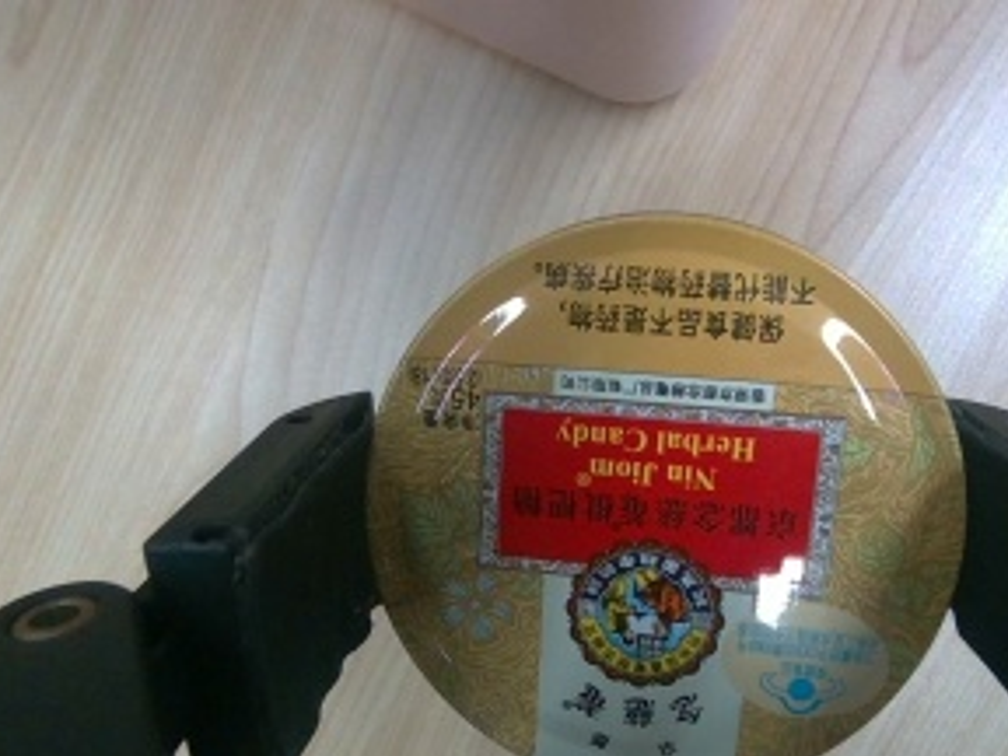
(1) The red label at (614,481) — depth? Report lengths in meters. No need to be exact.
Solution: approx. 0.08 m
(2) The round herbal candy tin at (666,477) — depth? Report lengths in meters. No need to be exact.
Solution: approx. 0.08 m
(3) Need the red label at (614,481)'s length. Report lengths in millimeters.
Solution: approx. 35 mm
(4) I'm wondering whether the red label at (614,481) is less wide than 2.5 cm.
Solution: yes
